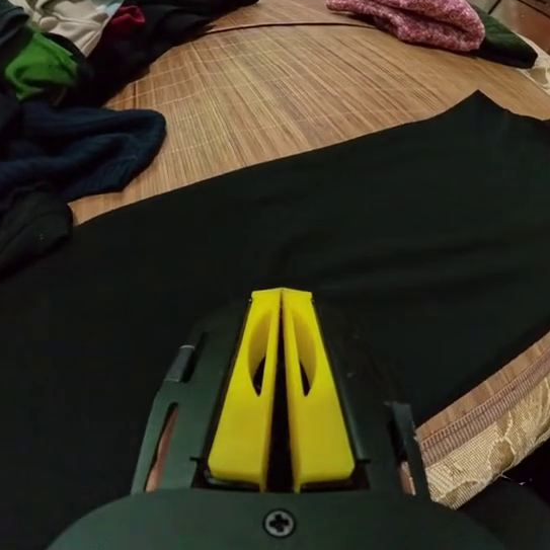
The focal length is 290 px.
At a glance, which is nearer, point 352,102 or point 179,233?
point 179,233

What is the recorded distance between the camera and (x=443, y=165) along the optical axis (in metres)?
0.297

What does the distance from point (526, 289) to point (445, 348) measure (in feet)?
0.402

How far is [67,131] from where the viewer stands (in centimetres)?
30.5

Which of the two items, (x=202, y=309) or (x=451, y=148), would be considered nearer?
(x=202, y=309)

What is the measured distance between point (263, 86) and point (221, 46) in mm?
258

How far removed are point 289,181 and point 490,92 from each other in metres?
0.641

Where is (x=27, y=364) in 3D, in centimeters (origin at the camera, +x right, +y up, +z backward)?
(-22.4, -7.4, -19.3)

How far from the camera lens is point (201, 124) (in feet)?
1.166

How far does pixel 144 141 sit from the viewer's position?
321 millimetres

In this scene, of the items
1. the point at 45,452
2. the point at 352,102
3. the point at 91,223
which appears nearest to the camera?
the point at 45,452

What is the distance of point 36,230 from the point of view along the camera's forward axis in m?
0.236

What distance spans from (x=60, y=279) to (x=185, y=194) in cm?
15.1

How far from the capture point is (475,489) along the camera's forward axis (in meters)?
0.153

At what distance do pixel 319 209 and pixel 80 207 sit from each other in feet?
0.880

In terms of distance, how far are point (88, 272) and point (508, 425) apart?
39.5cm

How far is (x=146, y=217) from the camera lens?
0.874 ft

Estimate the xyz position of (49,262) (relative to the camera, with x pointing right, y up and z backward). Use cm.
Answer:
(-22.9, 1.7, -23.9)

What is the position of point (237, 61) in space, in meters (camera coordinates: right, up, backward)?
(-0.073, 0.416, -0.471)

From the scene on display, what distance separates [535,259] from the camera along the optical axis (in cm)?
23.3

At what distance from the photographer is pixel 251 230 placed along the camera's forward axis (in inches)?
10.02

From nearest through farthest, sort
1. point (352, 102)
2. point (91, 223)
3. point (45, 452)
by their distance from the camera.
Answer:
1. point (45, 452)
2. point (91, 223)
3. point (352, 102)

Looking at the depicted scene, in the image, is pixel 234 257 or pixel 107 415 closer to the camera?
pixel 107 415
